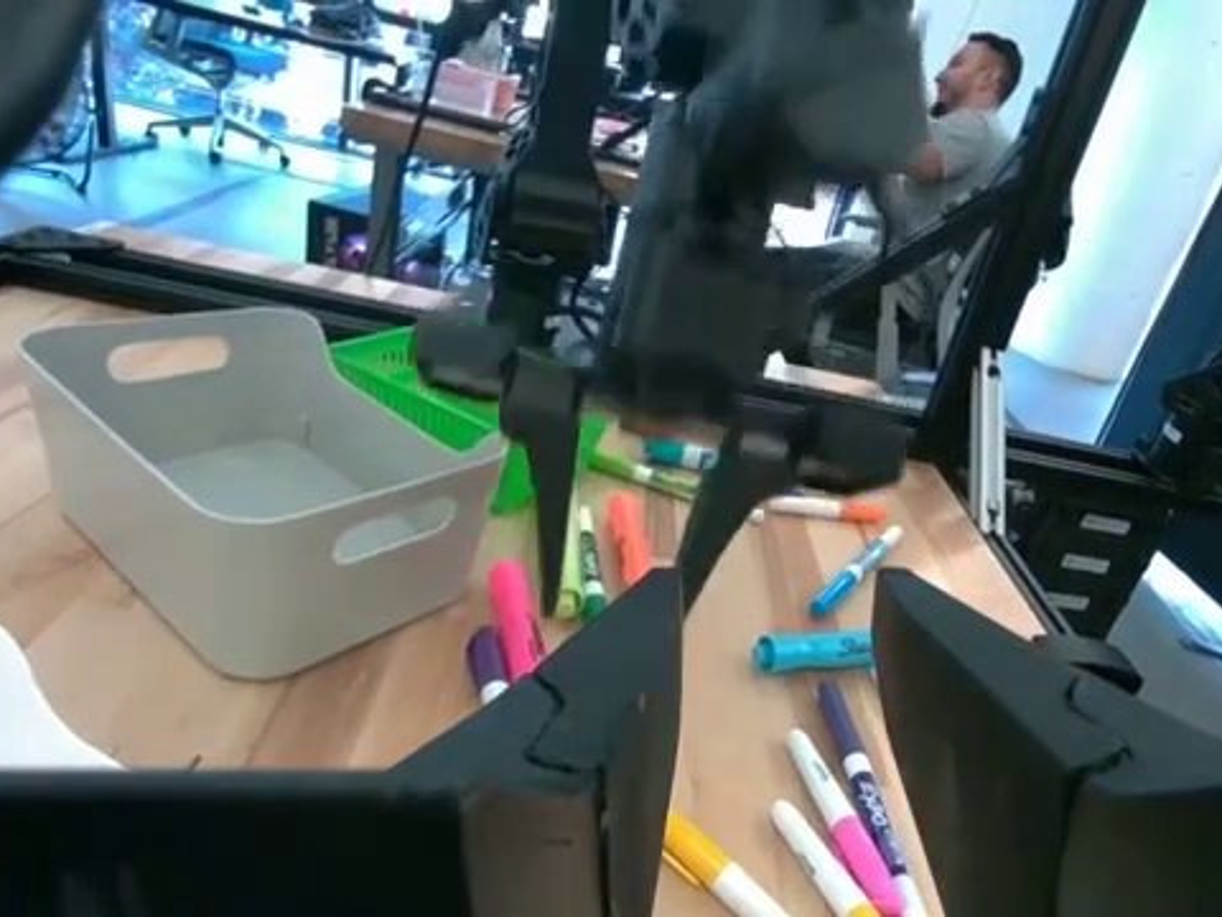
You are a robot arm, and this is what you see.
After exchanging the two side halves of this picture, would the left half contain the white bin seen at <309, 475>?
No
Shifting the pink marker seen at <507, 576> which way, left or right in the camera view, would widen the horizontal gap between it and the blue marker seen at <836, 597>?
Left
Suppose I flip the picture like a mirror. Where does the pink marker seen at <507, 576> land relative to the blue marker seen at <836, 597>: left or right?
Right
